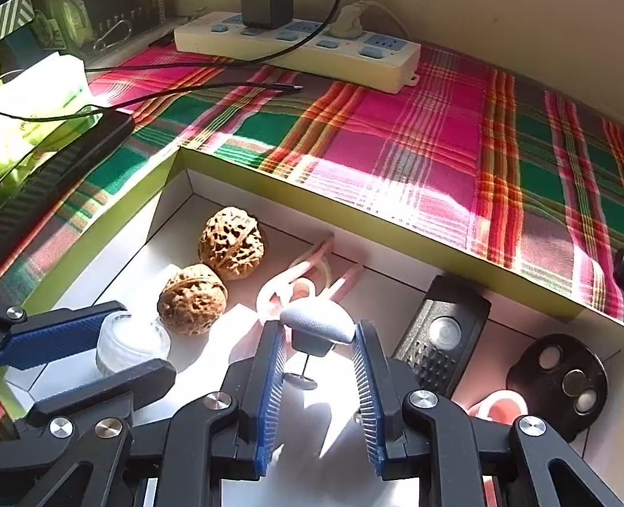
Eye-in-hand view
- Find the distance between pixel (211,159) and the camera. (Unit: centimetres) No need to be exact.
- ~16 centimetres
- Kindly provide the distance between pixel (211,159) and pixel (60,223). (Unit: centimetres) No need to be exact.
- ~12 centimetres
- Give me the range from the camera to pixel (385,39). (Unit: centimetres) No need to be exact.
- ~29 centimetres
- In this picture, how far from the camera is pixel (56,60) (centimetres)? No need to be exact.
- ~22 centimetres
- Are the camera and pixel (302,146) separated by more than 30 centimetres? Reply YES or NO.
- NO
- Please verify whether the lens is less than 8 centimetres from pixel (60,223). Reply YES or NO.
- NO
